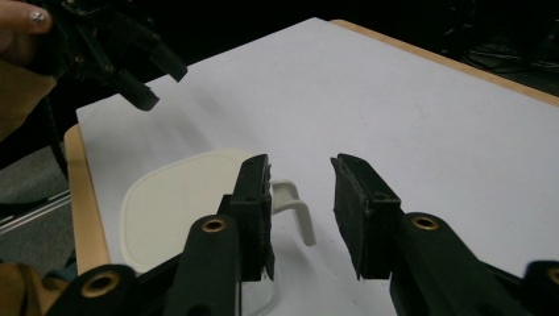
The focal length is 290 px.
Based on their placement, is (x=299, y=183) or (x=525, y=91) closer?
(x=299, y=183)

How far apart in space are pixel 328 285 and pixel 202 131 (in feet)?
0.841

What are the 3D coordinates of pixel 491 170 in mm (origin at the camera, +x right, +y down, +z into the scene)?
(218, 13, 293)

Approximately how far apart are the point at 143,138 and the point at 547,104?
52.3 cm

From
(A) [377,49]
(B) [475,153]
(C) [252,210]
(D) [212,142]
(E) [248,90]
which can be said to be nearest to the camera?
(C) [252,210]

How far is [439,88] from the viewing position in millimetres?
398

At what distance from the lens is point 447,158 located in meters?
0.310

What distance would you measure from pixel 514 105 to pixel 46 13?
19.79 inches

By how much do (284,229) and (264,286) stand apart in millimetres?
55

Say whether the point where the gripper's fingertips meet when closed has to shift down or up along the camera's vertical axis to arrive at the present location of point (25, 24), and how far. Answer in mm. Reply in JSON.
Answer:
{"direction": "up", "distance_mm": 112}

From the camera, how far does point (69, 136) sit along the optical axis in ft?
1.415

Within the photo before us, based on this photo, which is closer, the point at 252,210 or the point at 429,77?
the point at 252,210

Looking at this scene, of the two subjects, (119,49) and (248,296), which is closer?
(248,296)

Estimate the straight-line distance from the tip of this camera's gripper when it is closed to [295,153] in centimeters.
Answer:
22.9

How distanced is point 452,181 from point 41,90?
0.424m

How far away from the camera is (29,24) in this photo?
8.93 inches

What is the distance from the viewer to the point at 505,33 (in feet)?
5.848

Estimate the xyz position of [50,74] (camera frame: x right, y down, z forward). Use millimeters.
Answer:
(-224, -82, 279)

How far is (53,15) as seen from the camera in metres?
0.231

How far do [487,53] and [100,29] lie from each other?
2151mm

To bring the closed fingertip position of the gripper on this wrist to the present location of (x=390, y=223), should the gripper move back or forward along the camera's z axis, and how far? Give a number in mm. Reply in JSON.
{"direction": "back", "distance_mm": 40}

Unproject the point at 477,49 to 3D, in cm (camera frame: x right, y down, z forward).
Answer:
(126.8, -69.2, 181.2)

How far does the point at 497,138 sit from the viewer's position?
321 mm

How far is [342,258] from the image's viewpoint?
246 millimetres

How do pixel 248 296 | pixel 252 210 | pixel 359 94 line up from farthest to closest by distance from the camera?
pixel 359 94 → pixel 248 296 → pixel 252 210

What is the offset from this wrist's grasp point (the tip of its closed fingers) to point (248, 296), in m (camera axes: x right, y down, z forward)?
(-0.034, 0.107, 0.120)

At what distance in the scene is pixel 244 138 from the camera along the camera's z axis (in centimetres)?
36.9
